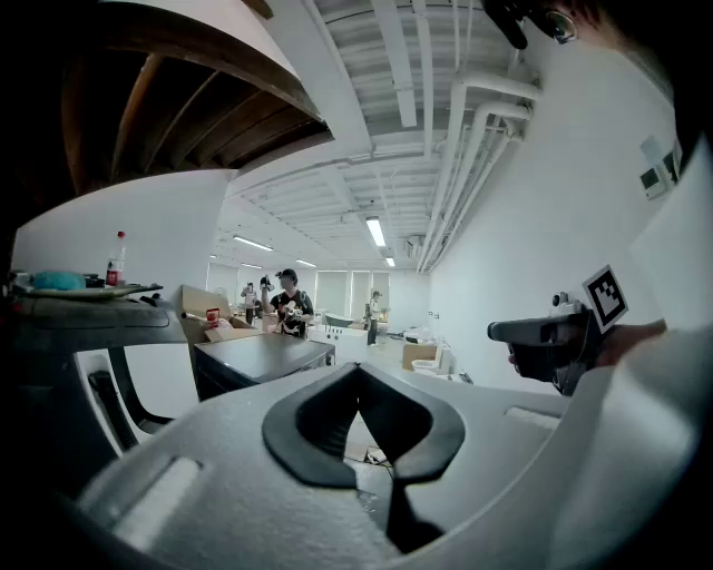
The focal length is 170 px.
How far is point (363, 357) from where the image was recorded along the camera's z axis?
3.935 meters

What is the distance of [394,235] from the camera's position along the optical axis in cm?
370.3

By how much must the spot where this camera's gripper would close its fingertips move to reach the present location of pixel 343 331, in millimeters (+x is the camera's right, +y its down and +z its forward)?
(-305, 1198, 4042)

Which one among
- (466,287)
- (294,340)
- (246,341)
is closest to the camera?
(246,341)

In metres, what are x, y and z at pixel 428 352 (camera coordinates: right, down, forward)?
(1.351, 1.309, 2.839)

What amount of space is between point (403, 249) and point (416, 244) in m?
0.890

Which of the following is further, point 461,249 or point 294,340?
point 461,249

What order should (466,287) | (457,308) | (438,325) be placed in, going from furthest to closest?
(438,325)
(457,308)
(466,287)

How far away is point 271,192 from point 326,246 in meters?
2.713

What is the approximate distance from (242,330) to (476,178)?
8.534 feet

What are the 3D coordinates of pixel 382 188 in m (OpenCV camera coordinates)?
(0.316, -1.086, 1.792)

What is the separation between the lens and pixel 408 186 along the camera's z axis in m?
2.016

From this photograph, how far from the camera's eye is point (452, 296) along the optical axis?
2.830 m

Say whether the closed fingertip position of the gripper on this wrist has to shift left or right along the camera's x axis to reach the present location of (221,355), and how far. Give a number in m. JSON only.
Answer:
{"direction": "left", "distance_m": 0.619}

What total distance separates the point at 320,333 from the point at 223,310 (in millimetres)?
2684

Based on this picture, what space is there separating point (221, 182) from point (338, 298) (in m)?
4.827

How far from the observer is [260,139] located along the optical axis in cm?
108.5

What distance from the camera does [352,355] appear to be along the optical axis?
12.442 ft

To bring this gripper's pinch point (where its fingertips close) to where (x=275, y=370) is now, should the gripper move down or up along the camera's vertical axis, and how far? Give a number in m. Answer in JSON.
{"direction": "down", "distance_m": 0.305}

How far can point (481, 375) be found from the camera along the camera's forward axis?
1.383 m

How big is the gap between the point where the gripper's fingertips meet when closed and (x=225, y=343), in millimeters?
1036

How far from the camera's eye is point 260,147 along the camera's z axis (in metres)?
1.318

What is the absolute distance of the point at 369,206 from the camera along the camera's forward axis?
8.696 feet

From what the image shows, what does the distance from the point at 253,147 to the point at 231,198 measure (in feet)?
4.431

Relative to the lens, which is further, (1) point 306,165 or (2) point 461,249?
(2) point 461,249

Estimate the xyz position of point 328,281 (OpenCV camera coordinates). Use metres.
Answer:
(-0.984, -0.032, 5.995)

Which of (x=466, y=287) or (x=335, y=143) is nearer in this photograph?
(x=335, y=143)
